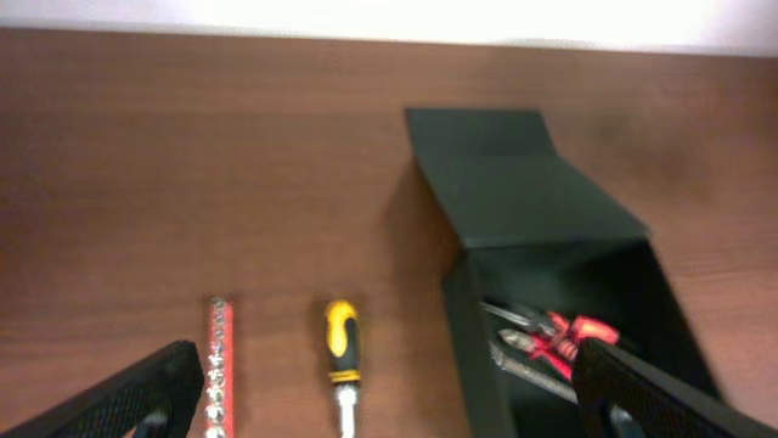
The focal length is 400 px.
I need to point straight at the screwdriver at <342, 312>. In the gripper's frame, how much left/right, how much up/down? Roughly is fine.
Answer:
4 centimetres to the left / 16 centimetres down.
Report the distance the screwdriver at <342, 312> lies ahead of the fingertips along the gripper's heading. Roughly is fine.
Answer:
Approx. 21 centimetres.
